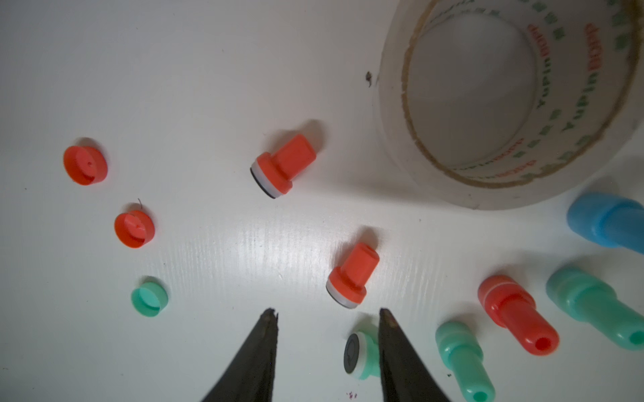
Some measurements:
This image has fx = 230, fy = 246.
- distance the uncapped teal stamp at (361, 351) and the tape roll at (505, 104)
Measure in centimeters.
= 16.8
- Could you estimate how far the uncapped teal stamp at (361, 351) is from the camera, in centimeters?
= 15.4
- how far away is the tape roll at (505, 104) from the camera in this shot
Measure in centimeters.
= 12.7
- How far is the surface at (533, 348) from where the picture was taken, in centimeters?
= 11.9
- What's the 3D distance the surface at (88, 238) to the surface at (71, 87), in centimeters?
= 10.6
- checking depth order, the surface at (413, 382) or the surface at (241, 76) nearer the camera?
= surface at (413, 382)
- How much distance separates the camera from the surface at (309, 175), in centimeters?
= 14.9
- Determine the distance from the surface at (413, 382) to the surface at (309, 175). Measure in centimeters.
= 11.2
